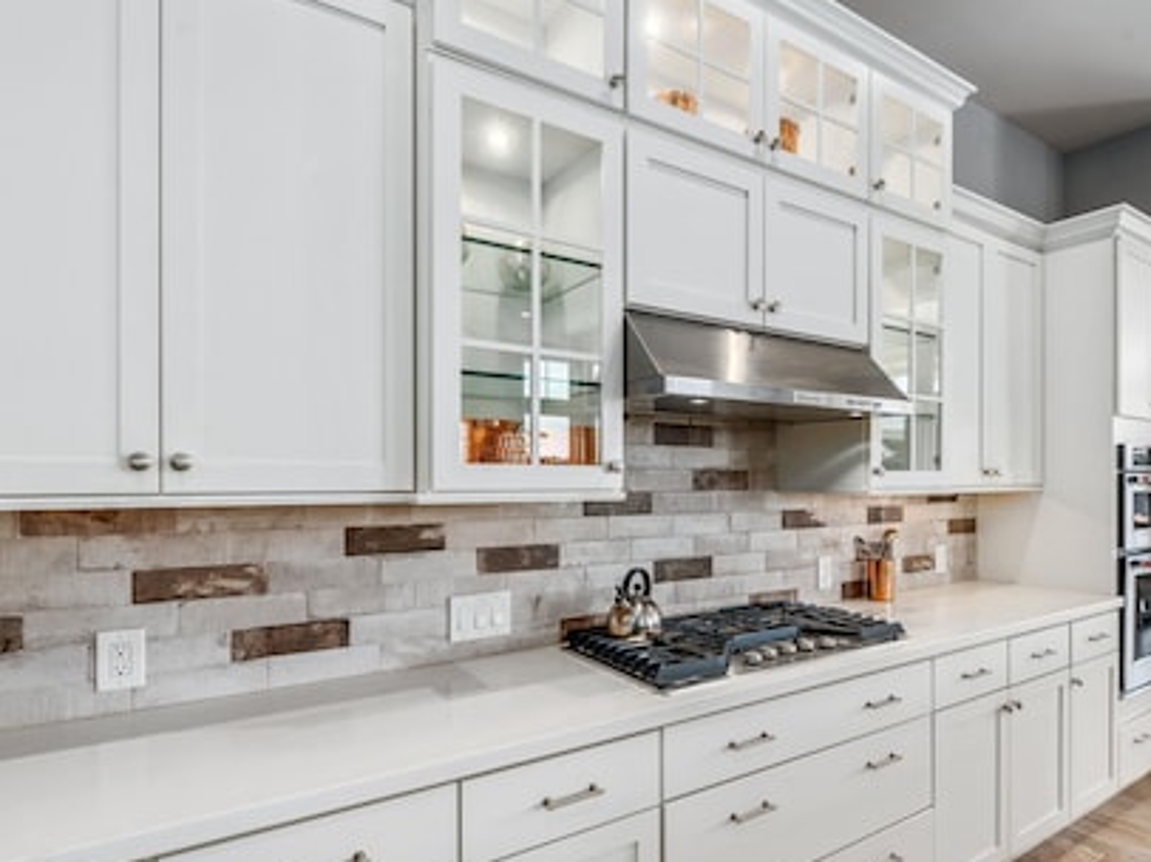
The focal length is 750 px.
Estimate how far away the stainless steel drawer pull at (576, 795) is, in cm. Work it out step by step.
Edges: (540, 807), (602, 787)
Real size ~ 12.6 cm
Size in the image = sqrt((602 - 540)**2 + (807 - 787)**2) = 65 px
Depth = focal length * real size / size in the image = 750 * 12.6 / 65 = 145.4 cm
